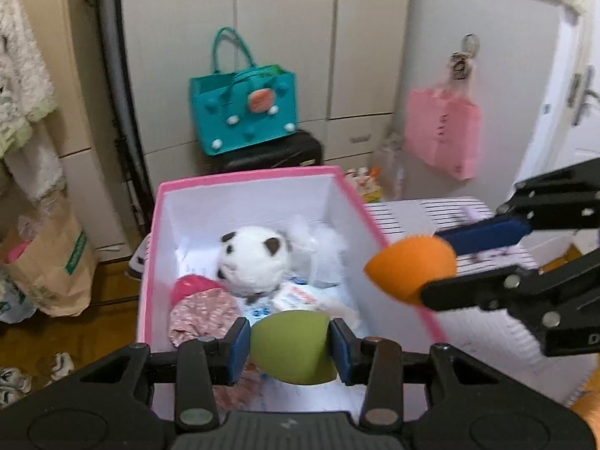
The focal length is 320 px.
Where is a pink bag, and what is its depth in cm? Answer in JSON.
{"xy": [442, 119], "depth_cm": 93.6}
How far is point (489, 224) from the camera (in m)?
0.145
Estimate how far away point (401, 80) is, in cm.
114.5
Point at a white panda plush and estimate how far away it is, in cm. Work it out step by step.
Location: (254, 260)
Edges: (249, 299), (259, 226)
Apparent size = √((259 − 249)² + (299 − 226)²) = 74 px
Real size ≈ 7.7 cm
Depth = focal length × real size / apparent size = 320 × 7.7 / 74 = 33.3 cm
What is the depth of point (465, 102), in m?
0.834
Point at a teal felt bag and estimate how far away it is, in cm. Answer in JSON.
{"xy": [245, 108], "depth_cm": 79.5}
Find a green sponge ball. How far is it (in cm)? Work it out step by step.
Location: (289, 348)
Edges: (285, 311), (296, 384)
Apparent size = √((296 − 285)² + (384 − 311)²) = 74 px
Real size ≈ 3.7 cm
Depth = focal length × real size / apparent size = 320 × 3.7 / 74 = 16.0 cm
